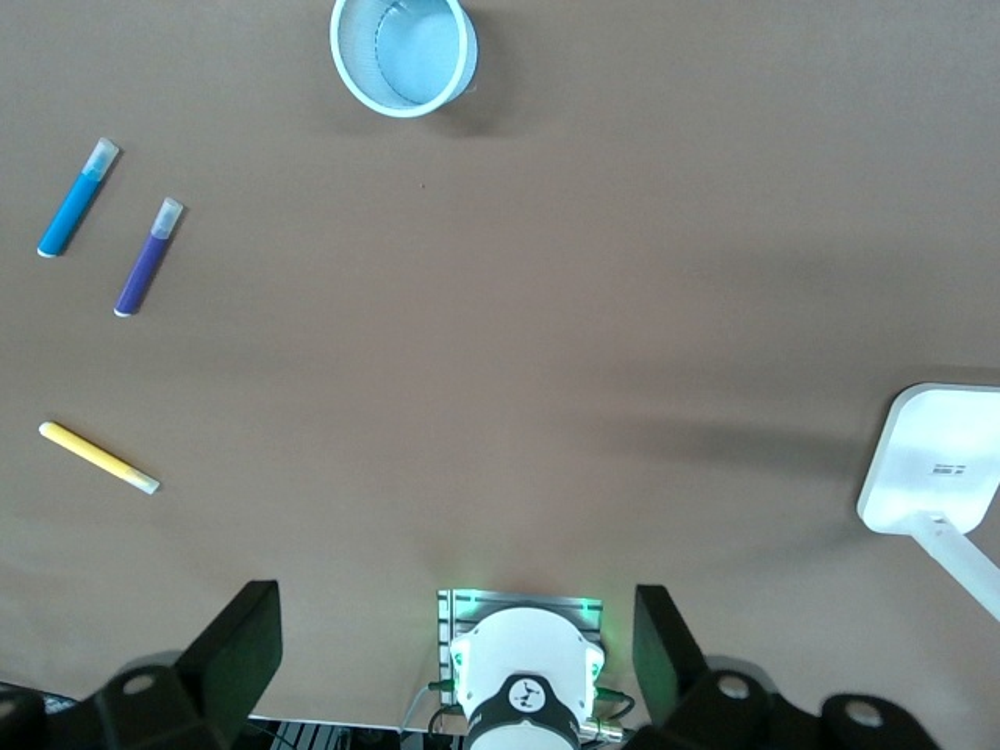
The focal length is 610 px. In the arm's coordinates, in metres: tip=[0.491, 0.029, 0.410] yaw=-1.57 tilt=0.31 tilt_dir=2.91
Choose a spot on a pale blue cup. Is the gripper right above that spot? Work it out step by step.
Pale blue cup: pixel (403, 55)
Spot straight below the gripper: (520, 256)
Error right in the image ≈ -0.092 m
Error up in the image ≈ 0.161 m
Image right, in the arm's axes = (cos(yaw), sin(yaw)) = (cos(-1.57), sin(-1.57)) = (0.001, -1.000)
Image up, in the arm's axes = (-sin(yaw), cos(yaw)) = (1.000, 0.001)
Move = error right × image right + error up × image up = -0.092 × (0.001, -1.000) + 0.161 × (1.000, 0.001) = (0.161, 0.092) m
New position = tip + move = (0.491, 0.029) + (0.161, 0.092) = (0.652, 0.121) m
Length of the move = √(0.161² + 0.092²) = 0.185 m
Lined up (within 0.02 m)? 0.185 ≥ 0.02, so no
